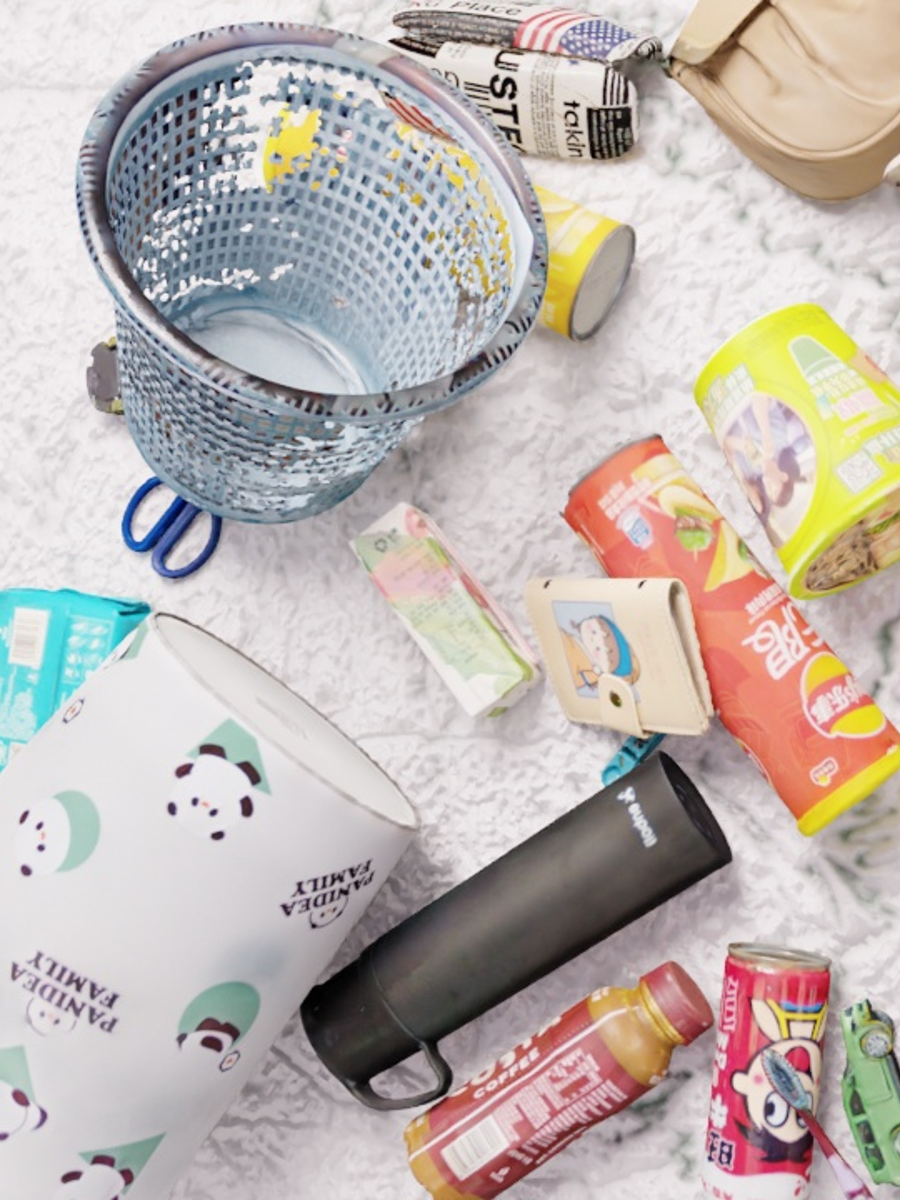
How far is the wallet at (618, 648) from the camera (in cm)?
79.7
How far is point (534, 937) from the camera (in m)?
0.779
